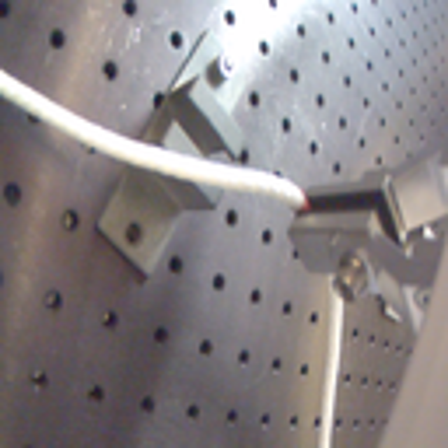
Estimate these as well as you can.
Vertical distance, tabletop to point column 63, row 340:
0 mm
